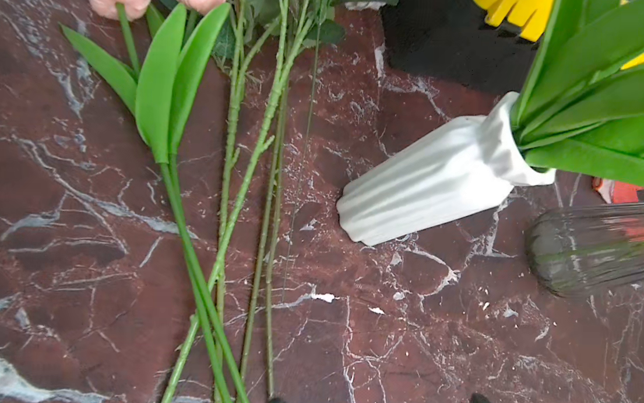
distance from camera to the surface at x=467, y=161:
0.224 m.
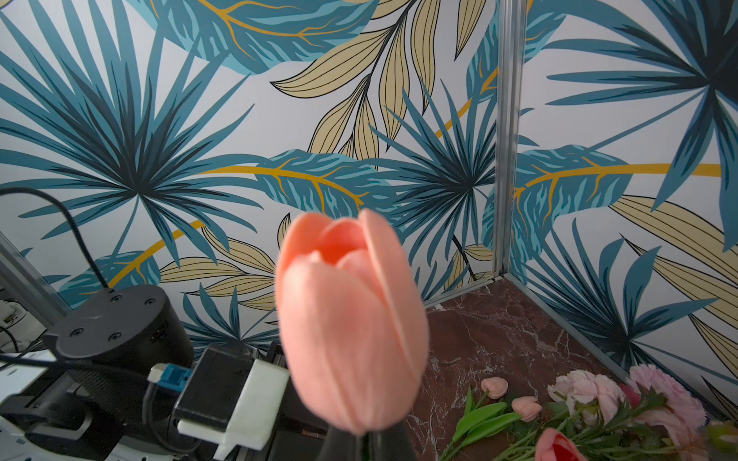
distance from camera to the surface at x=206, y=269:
0.580 m.
